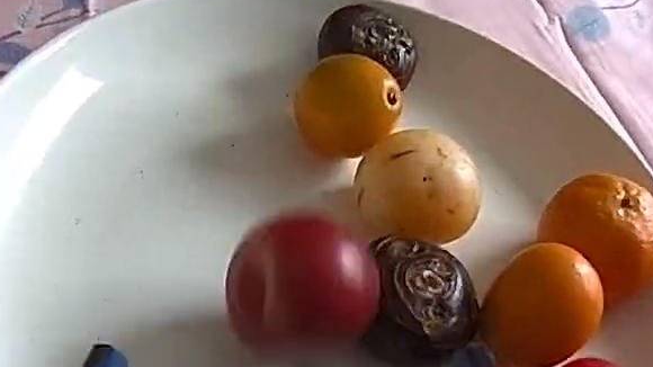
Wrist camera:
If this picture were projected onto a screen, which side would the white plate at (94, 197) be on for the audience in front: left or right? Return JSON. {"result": "left"}
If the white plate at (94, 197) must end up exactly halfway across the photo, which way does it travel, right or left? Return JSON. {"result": "right"}
